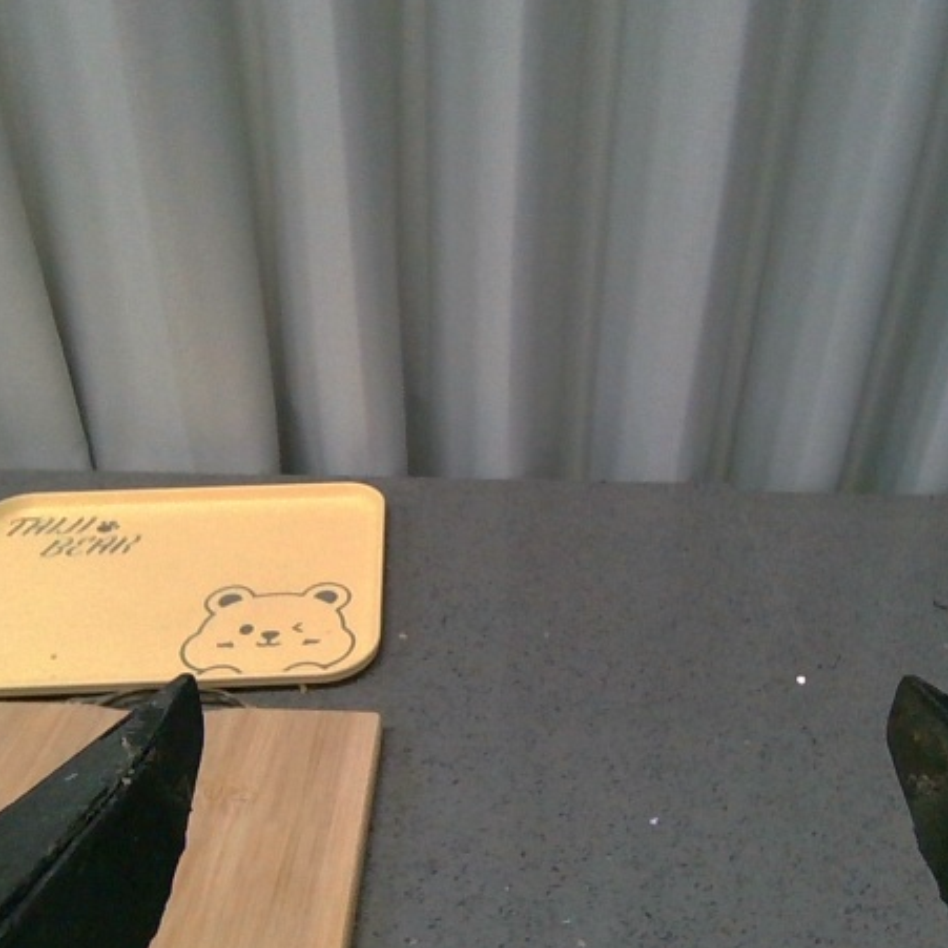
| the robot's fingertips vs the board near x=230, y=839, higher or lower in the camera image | higher |
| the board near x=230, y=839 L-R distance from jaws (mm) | left by 110 |
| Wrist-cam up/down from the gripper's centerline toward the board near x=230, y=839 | down |
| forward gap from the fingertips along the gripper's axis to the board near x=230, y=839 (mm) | 170 |
